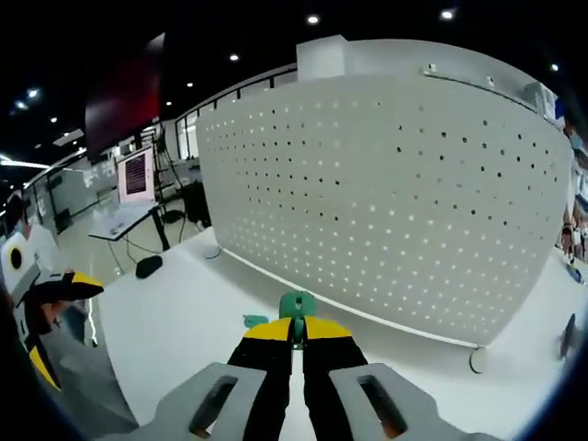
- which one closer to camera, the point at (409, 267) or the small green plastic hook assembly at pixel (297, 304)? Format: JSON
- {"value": "small green plastic hook assembly at pixel (297, 304)"}
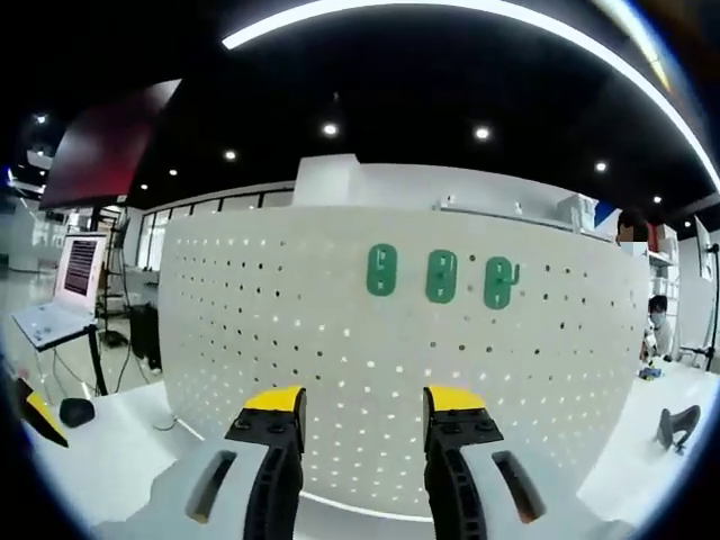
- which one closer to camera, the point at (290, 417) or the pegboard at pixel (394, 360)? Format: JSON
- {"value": "point at (290, 417)"}
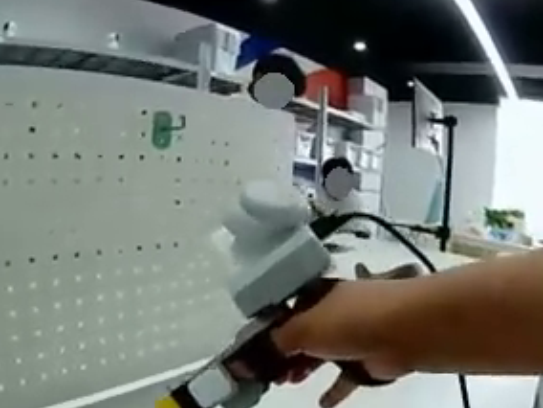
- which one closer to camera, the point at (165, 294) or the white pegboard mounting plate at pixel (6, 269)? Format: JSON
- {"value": "white pegboard mounting plate at pixel (6, 269)"}
